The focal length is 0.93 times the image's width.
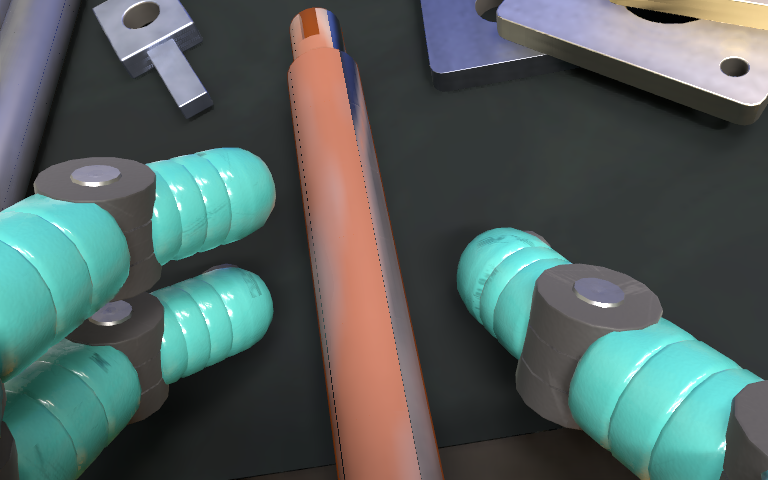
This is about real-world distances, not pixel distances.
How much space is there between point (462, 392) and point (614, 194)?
1.98 inches

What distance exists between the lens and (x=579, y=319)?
9.9cm

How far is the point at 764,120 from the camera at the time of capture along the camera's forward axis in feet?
0.473

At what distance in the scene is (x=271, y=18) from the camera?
18.8cm

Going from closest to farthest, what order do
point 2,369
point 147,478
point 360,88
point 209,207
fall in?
point 2,369 → point 209,207 → point 147,478 → point 360,88

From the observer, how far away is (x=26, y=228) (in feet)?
0.281

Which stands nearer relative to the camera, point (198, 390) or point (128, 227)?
point (128, 227)

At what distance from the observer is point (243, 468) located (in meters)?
0.126

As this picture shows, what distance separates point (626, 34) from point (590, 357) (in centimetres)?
7.9

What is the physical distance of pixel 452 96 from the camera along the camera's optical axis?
0.163m

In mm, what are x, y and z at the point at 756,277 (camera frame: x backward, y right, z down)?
(-128, 66, 7)

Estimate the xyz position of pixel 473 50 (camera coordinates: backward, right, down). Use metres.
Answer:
(-0.160, 0.020, -0.042)

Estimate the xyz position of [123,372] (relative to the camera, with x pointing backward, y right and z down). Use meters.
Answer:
(-0.105, -0.038, 0.019)

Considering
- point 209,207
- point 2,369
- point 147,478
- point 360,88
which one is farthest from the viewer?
point 360,88

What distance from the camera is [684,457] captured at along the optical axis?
85 millimetres

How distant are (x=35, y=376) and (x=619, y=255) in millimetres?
100

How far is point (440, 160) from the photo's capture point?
0.505 feet

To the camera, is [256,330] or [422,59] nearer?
[256,330]

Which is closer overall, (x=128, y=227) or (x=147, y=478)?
(x=128, y=227)

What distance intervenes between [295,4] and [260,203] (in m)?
0.093

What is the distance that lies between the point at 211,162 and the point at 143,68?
86 mm

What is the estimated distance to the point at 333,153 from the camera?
0.139 m

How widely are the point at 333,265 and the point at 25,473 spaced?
58 millimetres
